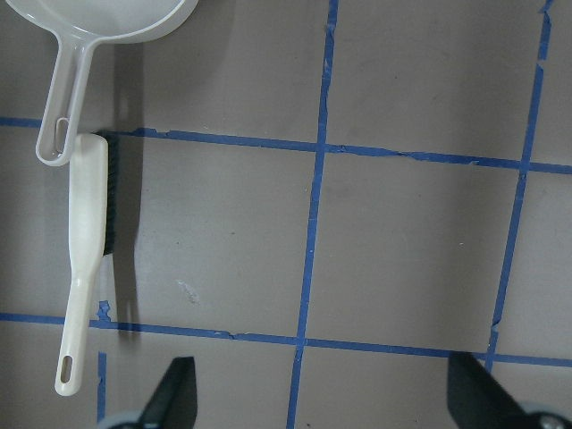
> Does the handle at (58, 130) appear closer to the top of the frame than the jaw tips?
yes
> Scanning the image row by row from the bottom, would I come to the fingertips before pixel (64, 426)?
no
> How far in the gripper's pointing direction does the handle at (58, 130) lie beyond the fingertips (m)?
0.255 metres
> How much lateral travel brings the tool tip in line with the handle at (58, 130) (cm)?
23.5 centimetres left
